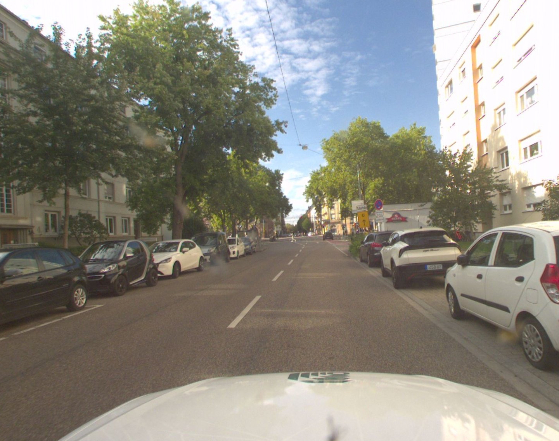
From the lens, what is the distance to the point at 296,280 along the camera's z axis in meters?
12.1

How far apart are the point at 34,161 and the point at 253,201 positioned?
61.6m

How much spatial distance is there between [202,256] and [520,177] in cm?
1816

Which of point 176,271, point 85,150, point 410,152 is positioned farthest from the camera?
point 410,152

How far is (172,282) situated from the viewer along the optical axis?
13.3m

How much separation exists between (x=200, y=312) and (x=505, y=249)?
5573mm

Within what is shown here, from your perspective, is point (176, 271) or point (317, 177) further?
point (317, 177)

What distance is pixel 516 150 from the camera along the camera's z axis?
68.8 feet

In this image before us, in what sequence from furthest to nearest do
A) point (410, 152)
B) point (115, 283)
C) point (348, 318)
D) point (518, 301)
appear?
point (410, 152) > point (115, 283) > point (348, 318) > point (518, 301)

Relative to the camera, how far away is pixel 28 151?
14.0 metres

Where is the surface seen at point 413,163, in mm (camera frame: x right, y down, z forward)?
(20129, -8372, 54459)

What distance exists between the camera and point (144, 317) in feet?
23.9

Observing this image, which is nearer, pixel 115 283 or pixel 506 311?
pixel 506 311

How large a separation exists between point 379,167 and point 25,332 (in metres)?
51.6

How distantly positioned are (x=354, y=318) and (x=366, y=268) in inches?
371

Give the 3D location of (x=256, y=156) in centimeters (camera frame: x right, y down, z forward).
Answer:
(-144, -426, 2559)

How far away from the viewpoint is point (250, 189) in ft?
255

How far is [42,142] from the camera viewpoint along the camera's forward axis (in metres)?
14.1

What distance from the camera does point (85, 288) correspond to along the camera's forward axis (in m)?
8.68

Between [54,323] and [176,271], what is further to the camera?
[176,271]

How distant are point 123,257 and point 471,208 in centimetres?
1847

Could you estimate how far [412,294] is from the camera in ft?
28.8

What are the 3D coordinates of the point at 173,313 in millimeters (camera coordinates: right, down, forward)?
(-2019, 1789, 7500)
